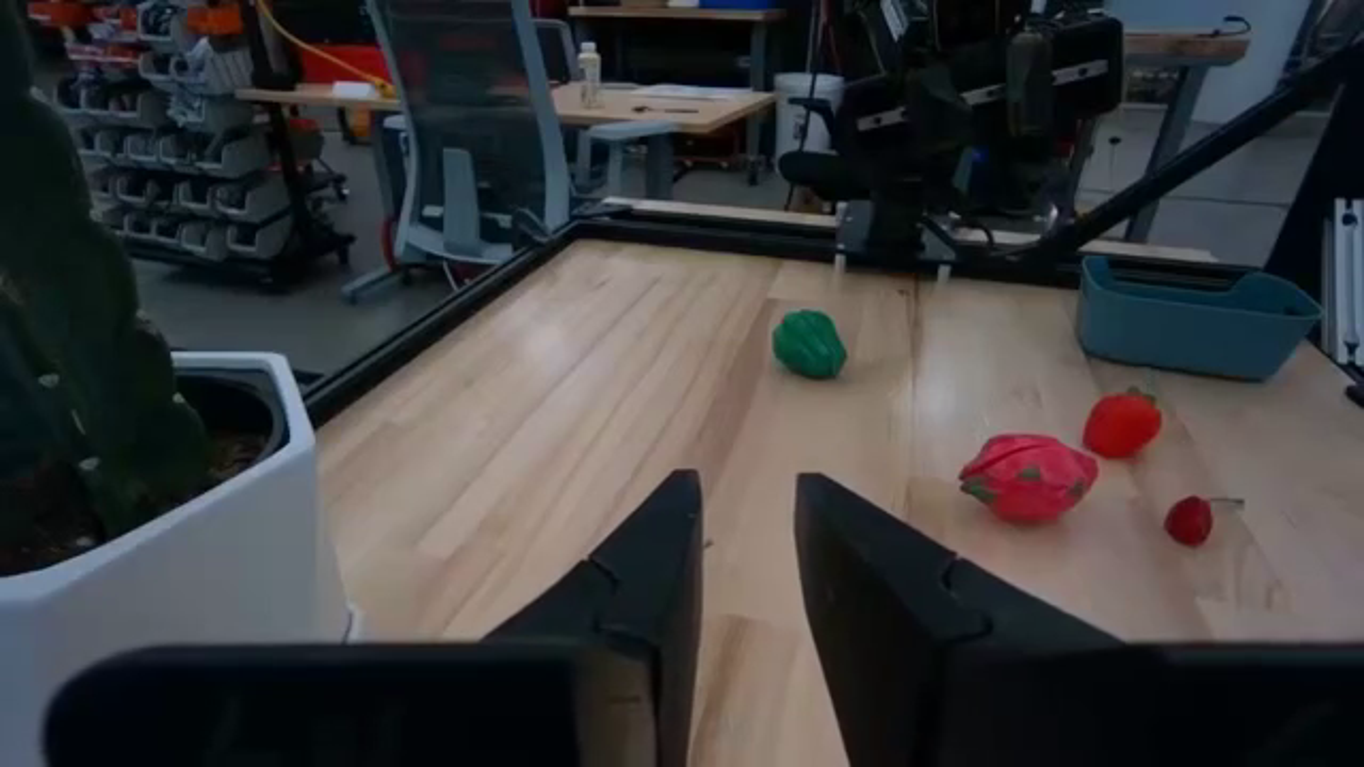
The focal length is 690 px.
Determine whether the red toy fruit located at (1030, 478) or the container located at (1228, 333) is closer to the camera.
The red toy fruit.
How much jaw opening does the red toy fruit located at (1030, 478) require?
0.054 m.
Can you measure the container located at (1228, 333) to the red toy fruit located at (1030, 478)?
0.293 m.
